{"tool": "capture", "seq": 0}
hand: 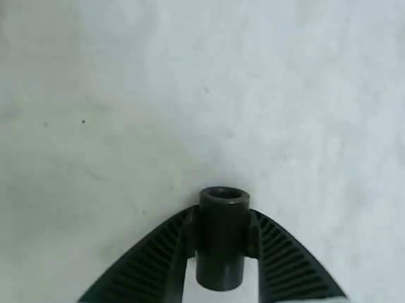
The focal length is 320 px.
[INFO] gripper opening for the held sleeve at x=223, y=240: 1.9cm.
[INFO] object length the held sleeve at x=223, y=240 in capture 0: 3.8cm.
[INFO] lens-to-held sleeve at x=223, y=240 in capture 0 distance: 11.2cm.
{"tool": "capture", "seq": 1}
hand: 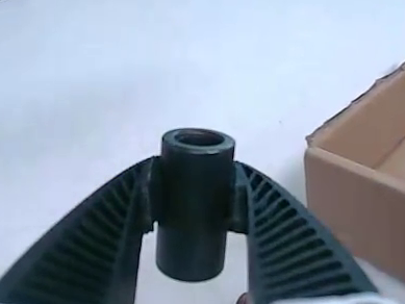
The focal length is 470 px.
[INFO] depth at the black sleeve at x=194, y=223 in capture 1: 11.3cm.
